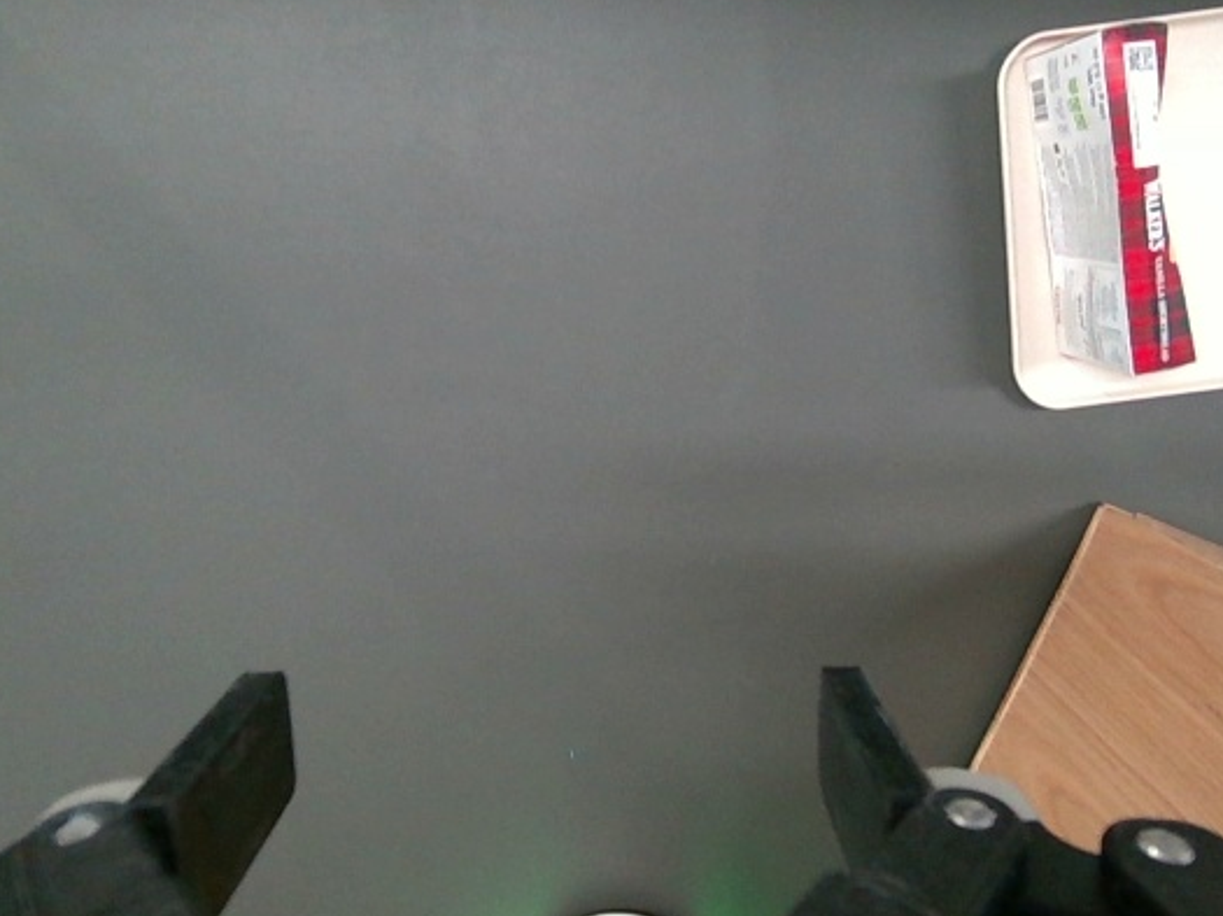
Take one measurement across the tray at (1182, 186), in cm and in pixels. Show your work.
Physical size ≈ 26.7 cm
Opposite edges: (1173, 17), (1194, 392)
Size in pixels = √((1194 − 1173)² + (392 − 17)²) = 376 px
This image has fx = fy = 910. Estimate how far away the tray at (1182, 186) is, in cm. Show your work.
Distance = focal length × physical size ÷ size in pixels = 910 × 26.7 ÷ 376 = 64.6 cm
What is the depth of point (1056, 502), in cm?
68.3
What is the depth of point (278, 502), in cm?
69.0
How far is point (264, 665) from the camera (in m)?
0.714
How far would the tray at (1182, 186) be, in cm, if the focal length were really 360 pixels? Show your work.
Distance = focal length × physical size ÷ size in pixels = 360 × 26.7 ÷ 376 = 25.6 cm
